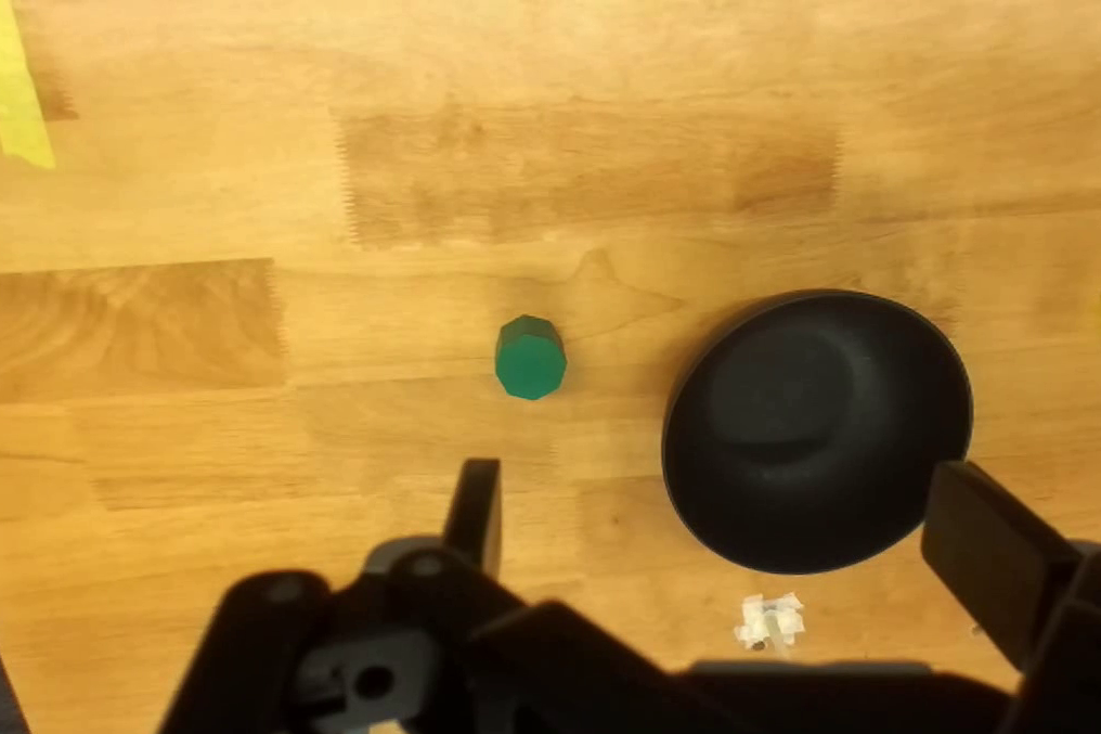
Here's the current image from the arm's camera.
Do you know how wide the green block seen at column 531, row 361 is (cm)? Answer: 3.8 cm
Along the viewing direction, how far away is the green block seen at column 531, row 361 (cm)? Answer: 43.2 cm
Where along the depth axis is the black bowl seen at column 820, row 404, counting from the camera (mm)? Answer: 492 mm
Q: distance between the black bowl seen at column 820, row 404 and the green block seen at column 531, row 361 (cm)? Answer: 18.9 cm
